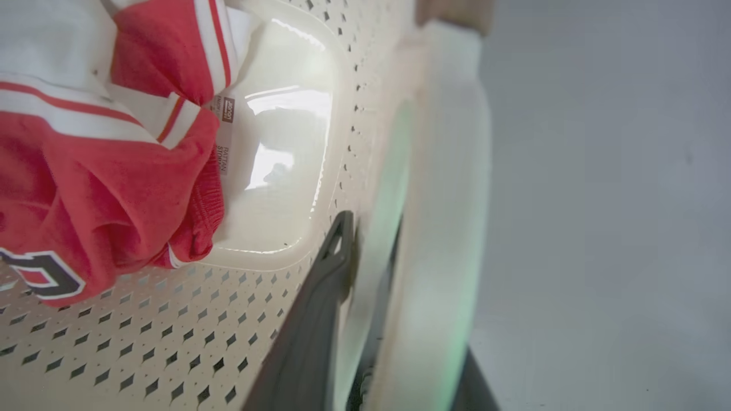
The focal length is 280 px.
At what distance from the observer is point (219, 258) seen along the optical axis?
0.879ft

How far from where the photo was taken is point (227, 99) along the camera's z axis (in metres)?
0.23

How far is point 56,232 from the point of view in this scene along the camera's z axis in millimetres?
144
